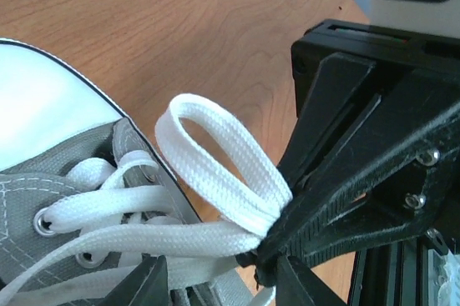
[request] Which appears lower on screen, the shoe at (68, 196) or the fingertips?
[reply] the fingertips
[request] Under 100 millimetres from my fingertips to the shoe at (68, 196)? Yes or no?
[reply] yes
